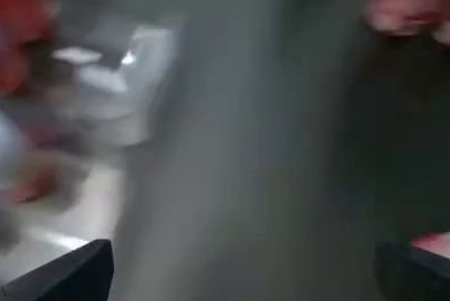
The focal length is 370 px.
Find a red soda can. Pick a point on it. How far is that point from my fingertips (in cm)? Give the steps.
Where the fingertips would meet: pixel (247, 259), depth ≈ 11.0 cm
Red soda can: pixel (405, 7), depth ≈ 39.5 cm
Ahead = object depth - fingertip depth = 39.5 - 11.0 = 28.5 cm
Right of the fingertips ≈ 19.7 cm
Down from the fingertips ≈ -21.9 cm
Distance = √(ahead² + right² + down²) = √(28.5² + 19.7² + (-21.9)²) = 41.0 cm
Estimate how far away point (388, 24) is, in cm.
42.8
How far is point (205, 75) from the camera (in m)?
0.43
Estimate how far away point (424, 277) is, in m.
0.08
